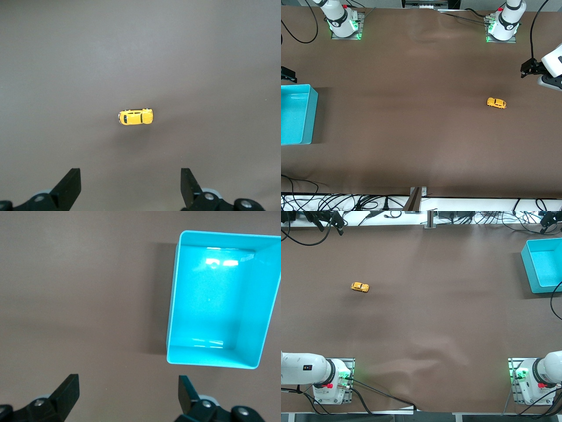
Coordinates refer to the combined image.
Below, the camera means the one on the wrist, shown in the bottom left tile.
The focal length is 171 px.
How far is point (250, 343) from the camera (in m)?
0.459
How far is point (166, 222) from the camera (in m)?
0.455
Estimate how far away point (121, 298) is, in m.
0.506
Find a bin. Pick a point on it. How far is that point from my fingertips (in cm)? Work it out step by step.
Where the fingertips would meet: at (130, 379), depth: about 16.4 cm
Bin: at (173, 298), depth: about 41.0 cm
Forward = object depth - fingertip depth = 41.0 - 16.4 = 24.6 cm
Right of the fingertips: about 8.8 cm
Down from the fingertips: about -10.4 cm
Straight-line distance = sqrt(forward^2 + right^2 + down^2) = sqrt(24.6^2 + 8.8^2 + (-10.4)^2) = 28.1 cm
